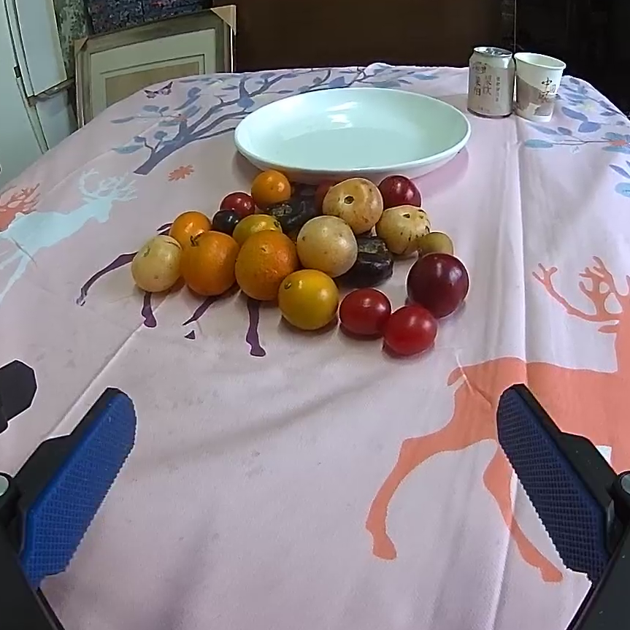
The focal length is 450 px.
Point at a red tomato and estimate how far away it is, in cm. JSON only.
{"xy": [366, 308], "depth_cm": 26.8}
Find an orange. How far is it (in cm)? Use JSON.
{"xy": [265, 258], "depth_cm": 28.8}
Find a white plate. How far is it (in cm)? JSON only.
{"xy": [322, 133], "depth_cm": 52.4}
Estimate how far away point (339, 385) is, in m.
0.248
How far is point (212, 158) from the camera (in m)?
0.503
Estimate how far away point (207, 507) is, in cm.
18.8
